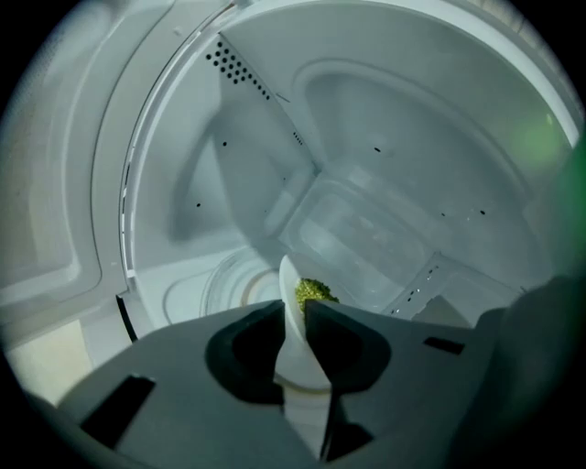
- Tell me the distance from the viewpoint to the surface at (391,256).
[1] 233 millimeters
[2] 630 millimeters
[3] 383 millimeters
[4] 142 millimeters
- 1
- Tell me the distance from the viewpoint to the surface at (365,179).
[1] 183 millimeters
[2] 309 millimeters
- 1
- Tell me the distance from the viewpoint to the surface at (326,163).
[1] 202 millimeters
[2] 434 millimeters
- 1
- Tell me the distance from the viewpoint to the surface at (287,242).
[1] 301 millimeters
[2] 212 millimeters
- 1
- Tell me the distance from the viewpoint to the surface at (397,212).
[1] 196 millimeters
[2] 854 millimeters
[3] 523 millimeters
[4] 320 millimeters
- 1
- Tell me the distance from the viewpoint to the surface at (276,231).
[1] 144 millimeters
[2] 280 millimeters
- 2
